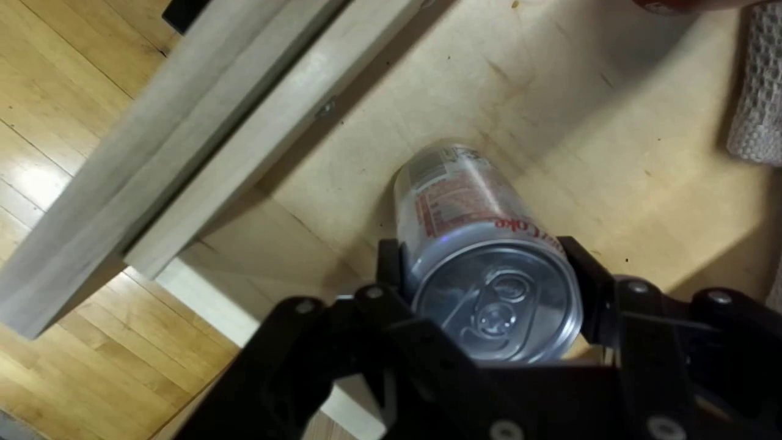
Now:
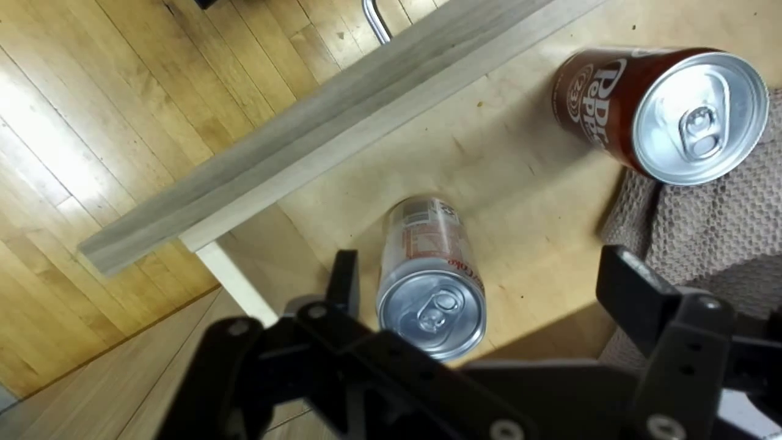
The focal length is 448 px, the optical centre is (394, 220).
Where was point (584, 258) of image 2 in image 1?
[705, 188]
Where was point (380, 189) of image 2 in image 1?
[405, 155]
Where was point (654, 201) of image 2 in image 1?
out of view
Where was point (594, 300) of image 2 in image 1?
[731, 244]
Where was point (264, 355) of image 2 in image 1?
on the gripper
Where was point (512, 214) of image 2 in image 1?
[591, 148]
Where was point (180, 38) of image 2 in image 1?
hidden
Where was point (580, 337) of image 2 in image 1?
hidden
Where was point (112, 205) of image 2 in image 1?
hidden
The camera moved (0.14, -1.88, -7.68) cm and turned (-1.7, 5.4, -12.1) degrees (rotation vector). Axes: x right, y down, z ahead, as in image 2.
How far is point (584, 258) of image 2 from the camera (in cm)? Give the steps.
In image 1: (705, 188)
Lens distortion: small
With the camera's turn undone = (705, 188) rotated by (1.7, -5.4, 12.1) degrees = (648, 235)
Shift in x = 648 − 584 = 64 px
Pixels from centre = 648 − 394 = 254 px
Depth = (focal length × move right − pixels from centre × move ahead) / shift = (448 × 0.14 − 254 × (-7.68)) / 64 = (62.72 − (-1950.72)) / 64 = 2013.44 / 64 = 31.5 cm
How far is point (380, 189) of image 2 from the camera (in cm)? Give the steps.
In image 1: (405, 155)
Lens distortion: small
With the camera's turn undone = (405, 155) rotated by (1.7, -5.4, 12.1) degrees = (378, 141)
Shift in y = 141 − 189 = -48 px
Pixels from centre = 141 − 220 = -79 px
Depth = (focal length × move down − pixels from centre × move ahead) / shift = (448 × (-1.88) − (-79) × (-7.68)) / (-48) = (-842.24 − 606.72) / (-48) = -1448.96 / (-48) = 30.2 cm
